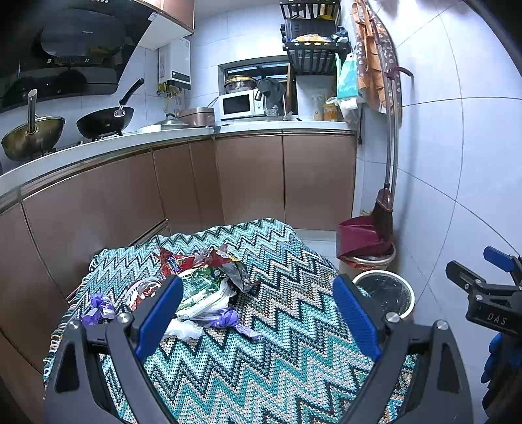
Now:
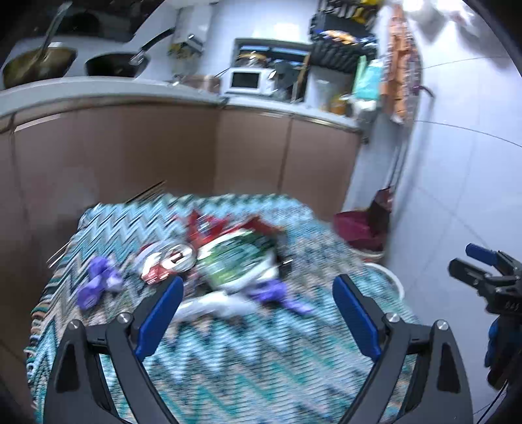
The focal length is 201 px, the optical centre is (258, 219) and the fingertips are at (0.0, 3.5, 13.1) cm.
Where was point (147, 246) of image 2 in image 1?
[136, 282]
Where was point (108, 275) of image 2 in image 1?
[103, 306]
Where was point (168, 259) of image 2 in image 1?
[143, 293]
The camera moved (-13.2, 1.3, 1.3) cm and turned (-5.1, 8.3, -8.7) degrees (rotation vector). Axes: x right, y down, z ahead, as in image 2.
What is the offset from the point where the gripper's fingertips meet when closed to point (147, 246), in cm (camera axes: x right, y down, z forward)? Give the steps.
In image 1: (136, 282)
Lens distortion: too large to triangulate
Estimated depth ~ 30.1 cm
Right of the camera ~ -18.8 cm
Down from the camera ~ 4.6 cm
Offset = (right, down, depth) - fingertips = (-18.8, 4.6, 30.1) - (0.0, 3.5, 13.1) = (-18.8, 1.1, 17.0) cm
Between the fingers? no
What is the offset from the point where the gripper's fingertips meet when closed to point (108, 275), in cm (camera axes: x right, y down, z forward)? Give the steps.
In image 1: (103, 306)
Lens distortion: too large to triangulate
Estimated depth ~ 21.7 cm
Right of the camera ~ -21.3 cm
Down from the camera ~ 7.9 cm
Offset = (right, down, depth) - fingertips = (-21.3, 7.9, 21.7) - (0.0, 3.5, 13.1) = (-21.3, 4.4, 8.6) cm
Between the fingers? no
